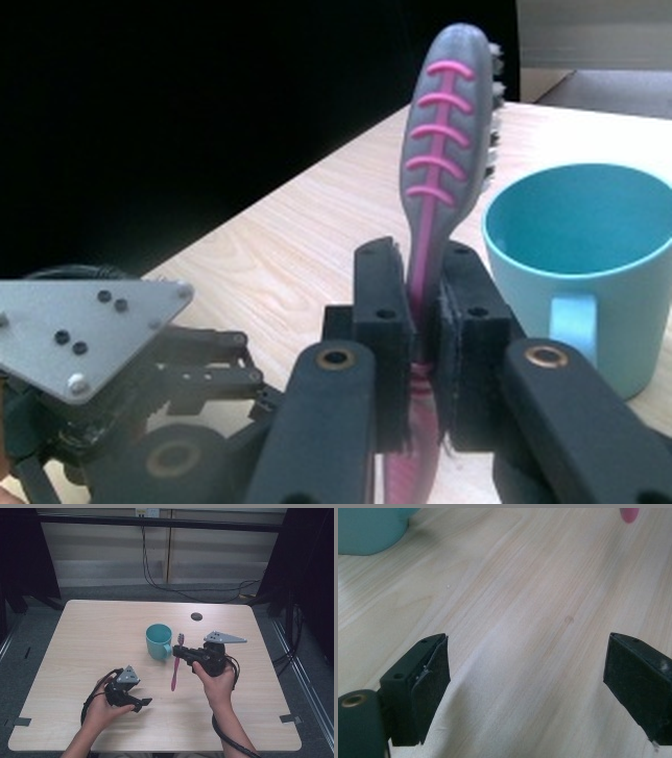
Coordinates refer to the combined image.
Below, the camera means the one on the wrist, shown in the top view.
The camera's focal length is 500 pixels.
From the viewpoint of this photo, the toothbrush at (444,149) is 0.082 m away.
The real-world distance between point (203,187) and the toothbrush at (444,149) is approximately 1.146 m.
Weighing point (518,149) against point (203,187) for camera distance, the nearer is point (518,149).
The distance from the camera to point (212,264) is 0.502 m.
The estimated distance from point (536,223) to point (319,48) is 1.210 m.
